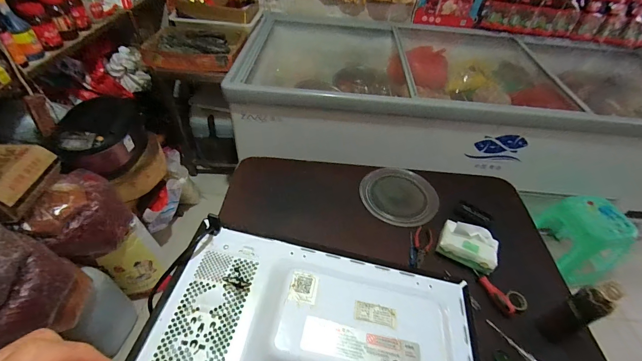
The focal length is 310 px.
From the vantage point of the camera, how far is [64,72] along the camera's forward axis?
1.542m

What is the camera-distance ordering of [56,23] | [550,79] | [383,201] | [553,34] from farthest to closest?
[553,34], [550,79], [56,23], [383,201]

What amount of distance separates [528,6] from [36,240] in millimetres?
2742

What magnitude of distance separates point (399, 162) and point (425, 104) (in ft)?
1.023

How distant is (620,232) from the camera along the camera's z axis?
55.57 inches

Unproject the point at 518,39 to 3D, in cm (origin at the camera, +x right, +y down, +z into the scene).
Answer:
(129.6, -92.4, 202.0)

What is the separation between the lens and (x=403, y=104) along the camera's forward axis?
4.790ft

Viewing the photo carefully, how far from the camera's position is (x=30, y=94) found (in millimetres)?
1148

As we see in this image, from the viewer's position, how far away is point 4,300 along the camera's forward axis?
31.47 inches

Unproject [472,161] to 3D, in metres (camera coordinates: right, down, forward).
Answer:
(0.752, -0.096, 1.528)

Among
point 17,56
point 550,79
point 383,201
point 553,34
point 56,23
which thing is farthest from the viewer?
point 553,34

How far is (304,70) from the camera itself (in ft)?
7.362

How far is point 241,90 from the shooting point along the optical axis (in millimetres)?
1369

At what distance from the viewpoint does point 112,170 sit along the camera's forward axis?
129.5 centimetres

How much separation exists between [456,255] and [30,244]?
1.204m

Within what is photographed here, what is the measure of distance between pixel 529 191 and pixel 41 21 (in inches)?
99.10

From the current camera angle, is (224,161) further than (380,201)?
Yes

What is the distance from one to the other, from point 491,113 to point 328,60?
4.129 ft

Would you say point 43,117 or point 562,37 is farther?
point 562,37

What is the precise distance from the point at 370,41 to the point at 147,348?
2147 mm

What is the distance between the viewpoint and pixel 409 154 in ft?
5.124

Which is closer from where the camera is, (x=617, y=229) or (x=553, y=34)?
(x=617, y=229)

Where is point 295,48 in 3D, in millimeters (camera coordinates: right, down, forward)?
(-182, -944, 2191)
